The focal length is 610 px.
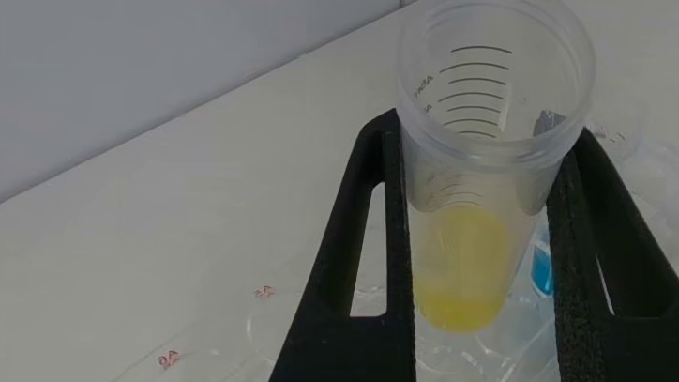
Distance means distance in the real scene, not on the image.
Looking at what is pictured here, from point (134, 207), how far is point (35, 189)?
0.06m

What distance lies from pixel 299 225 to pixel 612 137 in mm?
202

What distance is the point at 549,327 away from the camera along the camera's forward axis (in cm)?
28.0

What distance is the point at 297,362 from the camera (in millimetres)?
77

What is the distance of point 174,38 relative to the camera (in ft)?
1.18

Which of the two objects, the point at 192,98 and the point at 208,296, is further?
the point at 192,98

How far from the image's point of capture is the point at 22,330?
301mm

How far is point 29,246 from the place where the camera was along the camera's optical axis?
330 mm

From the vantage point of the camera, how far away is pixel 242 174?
0.36m

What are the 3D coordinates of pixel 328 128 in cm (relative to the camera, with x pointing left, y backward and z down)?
(0.6, -37.7, -3.9)

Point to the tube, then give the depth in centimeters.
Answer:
(473, 259), 12.6 centimeters

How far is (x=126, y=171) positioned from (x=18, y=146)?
5.4 centimetres

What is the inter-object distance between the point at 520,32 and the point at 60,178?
1.024ft

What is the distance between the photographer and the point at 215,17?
367 millimetres

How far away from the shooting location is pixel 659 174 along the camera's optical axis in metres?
0.34

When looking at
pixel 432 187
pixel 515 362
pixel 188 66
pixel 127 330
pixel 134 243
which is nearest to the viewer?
pixel 432 187

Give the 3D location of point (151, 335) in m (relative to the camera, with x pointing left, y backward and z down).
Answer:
(0.084, -0.295, 0.065)
